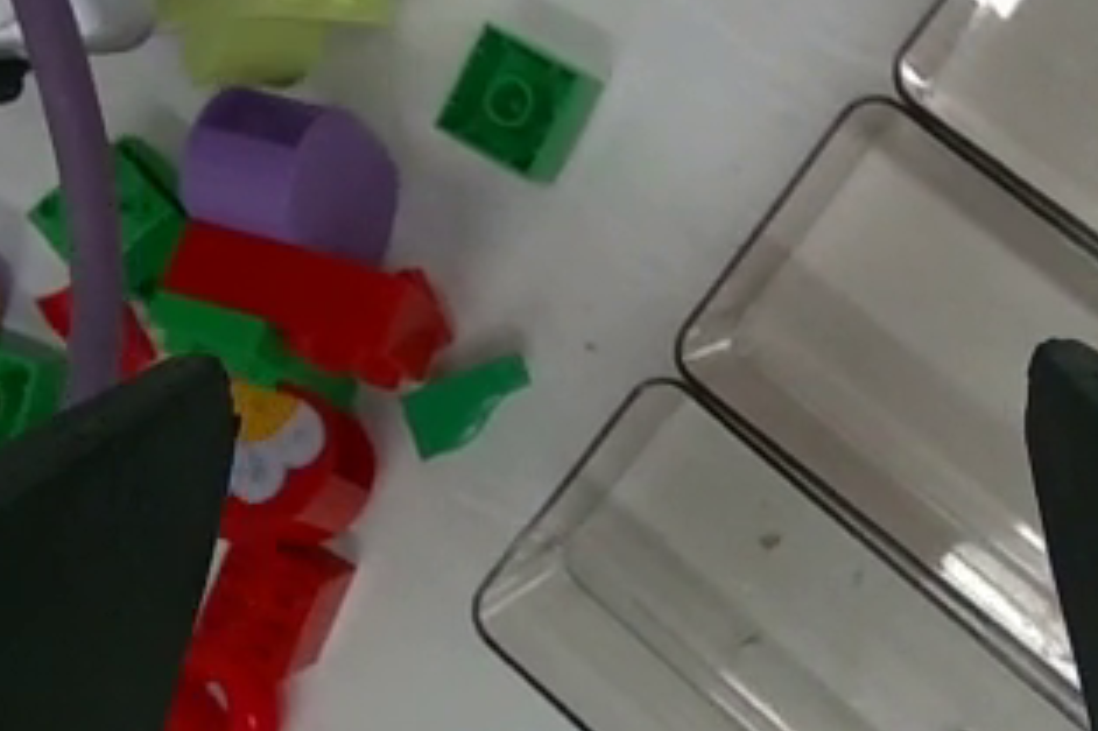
1. In a mirror-image copy of this picture, where would the purple round lego at [274, 169] be relative to the green brick at [515, 110]: left or right?
right
2. If this photo were printed mirror-reversed across a two-page spread, which page would the purple round lego at [274, 169] be on, left or right?
right
